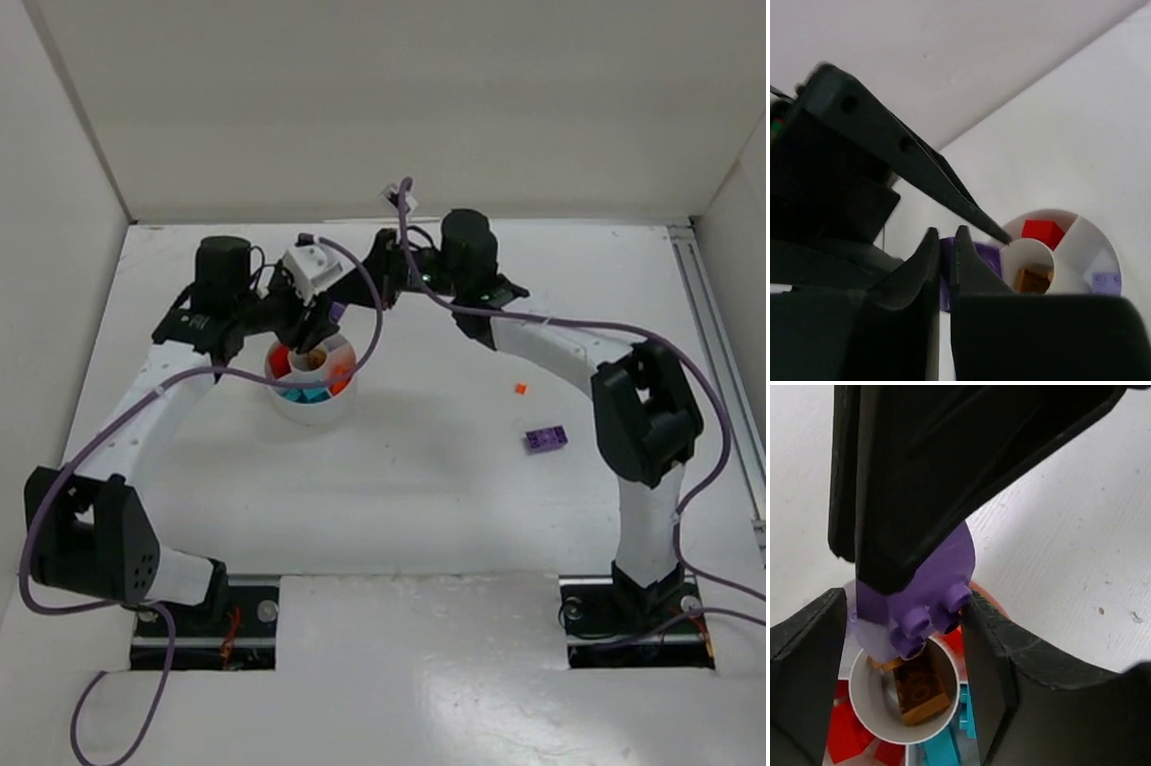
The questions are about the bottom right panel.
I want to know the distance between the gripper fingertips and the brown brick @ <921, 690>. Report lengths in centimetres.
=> 12.9
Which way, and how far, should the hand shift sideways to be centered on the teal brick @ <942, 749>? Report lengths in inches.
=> 0.9 right
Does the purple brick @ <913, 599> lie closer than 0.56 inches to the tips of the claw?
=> no
